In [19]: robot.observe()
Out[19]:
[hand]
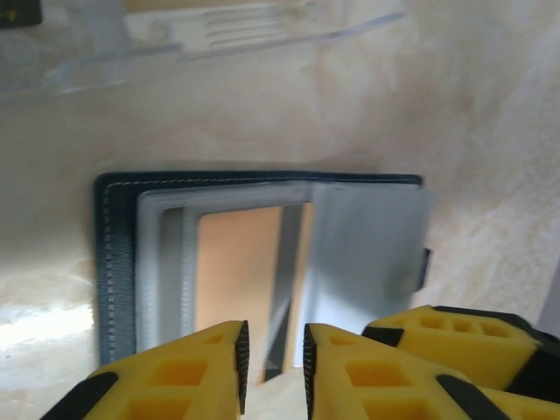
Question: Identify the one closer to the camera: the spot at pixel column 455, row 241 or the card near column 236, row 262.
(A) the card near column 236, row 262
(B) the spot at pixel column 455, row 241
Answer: A

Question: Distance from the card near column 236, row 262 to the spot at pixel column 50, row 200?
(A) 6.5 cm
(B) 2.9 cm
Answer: A

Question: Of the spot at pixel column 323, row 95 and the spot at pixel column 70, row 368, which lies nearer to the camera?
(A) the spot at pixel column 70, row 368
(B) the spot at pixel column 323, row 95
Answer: A

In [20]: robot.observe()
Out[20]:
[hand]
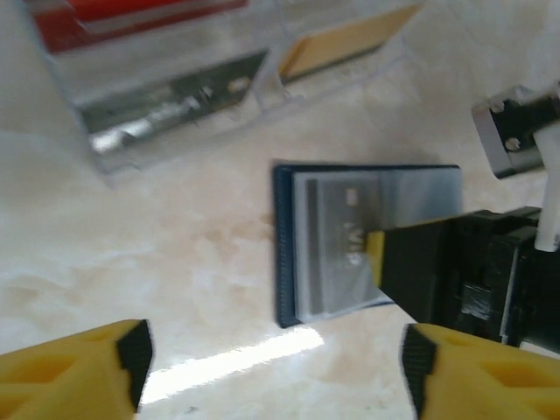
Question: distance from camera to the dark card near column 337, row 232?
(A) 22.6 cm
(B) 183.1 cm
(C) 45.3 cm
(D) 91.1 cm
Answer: A

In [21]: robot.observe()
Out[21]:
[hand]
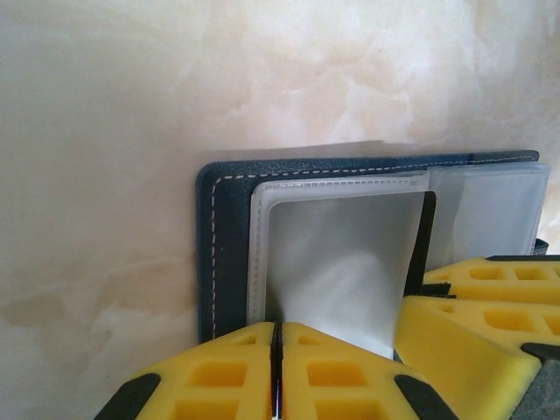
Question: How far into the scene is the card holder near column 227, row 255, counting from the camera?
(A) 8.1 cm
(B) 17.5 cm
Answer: A

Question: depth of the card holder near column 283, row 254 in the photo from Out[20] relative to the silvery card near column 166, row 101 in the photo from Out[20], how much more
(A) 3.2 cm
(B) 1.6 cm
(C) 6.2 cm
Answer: C

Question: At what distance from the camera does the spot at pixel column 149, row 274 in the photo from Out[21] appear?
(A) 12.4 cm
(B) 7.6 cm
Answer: B

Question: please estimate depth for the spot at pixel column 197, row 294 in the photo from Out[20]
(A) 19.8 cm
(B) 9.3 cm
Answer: A

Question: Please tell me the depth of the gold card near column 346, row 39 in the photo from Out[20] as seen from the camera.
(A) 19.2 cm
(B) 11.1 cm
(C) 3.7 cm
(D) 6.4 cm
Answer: A

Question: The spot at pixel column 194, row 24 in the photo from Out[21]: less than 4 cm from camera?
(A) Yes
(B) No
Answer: B

